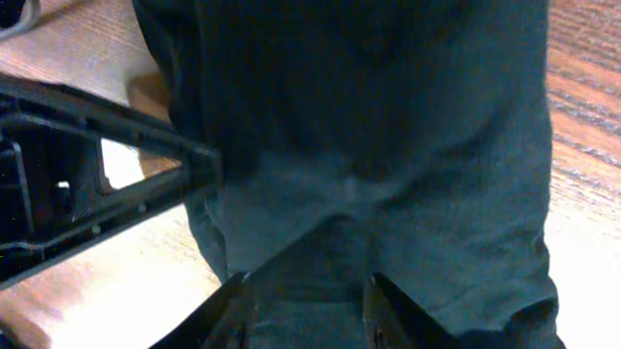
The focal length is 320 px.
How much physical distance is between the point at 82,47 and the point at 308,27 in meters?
0.142

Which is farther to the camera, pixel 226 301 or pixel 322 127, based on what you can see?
pixel 322 127

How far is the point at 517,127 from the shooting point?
4.50 inches

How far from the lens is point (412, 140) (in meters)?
0.127

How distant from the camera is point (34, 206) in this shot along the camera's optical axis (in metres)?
0.104

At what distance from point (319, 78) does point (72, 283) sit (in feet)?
0.810

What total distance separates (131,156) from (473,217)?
0.186 metres

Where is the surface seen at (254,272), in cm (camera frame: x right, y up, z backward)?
(-2.8, -5.3, -16.7)

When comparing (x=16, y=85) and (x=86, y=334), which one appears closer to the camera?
(x=16, y=85)

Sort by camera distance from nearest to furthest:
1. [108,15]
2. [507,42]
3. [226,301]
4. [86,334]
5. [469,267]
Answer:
[226,301] < [507,42] < [469,267] < [108,15] < [86,334]

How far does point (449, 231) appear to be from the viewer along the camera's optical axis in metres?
0.128

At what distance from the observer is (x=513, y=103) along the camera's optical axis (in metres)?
0.113

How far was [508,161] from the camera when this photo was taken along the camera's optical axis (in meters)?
0.117

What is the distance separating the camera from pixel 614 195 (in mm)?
115

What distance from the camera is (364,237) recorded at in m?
0.144

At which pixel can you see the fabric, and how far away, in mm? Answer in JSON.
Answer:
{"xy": [389, 126], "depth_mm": 129}

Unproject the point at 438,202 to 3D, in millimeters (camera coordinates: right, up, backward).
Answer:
(53, -12, -127)
